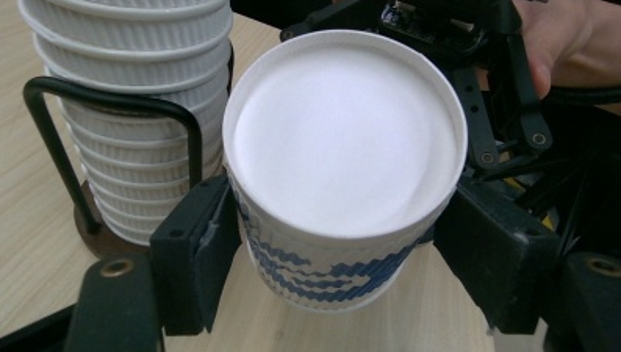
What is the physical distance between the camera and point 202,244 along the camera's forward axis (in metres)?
0.074

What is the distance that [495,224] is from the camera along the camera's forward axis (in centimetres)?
7.5

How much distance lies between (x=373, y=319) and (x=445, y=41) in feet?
0.586

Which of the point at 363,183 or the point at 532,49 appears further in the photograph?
the point at 532,49

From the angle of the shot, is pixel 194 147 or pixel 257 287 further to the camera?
pixel 257 287

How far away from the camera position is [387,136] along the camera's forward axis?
7.8cm

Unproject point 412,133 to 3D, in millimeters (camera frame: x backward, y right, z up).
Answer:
(-78, 23, 10)

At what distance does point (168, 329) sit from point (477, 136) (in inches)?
5.42

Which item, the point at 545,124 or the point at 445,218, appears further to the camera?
the point at 545,124

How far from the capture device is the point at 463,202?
0.086m

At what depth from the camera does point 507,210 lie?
0.258ft

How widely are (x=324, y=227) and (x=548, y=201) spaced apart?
61.99 inches

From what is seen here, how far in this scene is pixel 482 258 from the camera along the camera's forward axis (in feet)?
0.260

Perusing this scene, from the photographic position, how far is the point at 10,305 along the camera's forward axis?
0.180 m

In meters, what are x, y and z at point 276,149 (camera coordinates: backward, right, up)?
(-0.077, -0.008, 0.006)

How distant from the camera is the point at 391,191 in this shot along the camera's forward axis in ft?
0.242

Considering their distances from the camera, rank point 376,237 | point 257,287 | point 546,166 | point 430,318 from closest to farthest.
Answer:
1. point 376,237
2. point 257,287
3. point 430,318
4. point 546,166

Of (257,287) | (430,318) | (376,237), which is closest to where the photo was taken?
(376,237)

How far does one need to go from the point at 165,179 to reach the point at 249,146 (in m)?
0.111

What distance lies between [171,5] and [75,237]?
0.176 m

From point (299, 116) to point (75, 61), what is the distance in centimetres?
9.5

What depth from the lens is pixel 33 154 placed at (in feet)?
0.806

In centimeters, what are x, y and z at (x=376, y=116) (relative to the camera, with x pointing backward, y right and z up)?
(-8.0, 1.5, 1.4)
